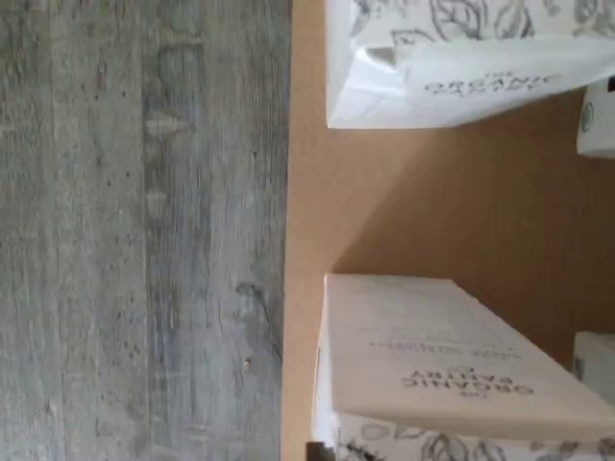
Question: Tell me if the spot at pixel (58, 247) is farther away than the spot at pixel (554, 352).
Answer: Yes

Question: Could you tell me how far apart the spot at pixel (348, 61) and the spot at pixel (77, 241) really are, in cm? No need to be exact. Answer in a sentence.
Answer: The estimated distance from the spot at pixel (77, 241) to the spot at pixel (348, 61) is 29 centimeters.

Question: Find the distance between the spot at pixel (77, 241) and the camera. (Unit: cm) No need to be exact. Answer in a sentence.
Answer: The distance from the camera to the spot at pixel (77, 241) is 37 centimeters.

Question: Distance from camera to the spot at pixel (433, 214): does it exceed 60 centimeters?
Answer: No

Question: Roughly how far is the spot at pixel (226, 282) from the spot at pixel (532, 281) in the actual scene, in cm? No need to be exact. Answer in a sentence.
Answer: Measured point to point, the spot at pixel (226, 282) and the spot at pixel (532, 281) are 19 centimeters apart.

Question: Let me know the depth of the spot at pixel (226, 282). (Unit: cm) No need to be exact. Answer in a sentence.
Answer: In this image, the depth of the spot at pixel (226, 282) is roughly 38 centimeters.

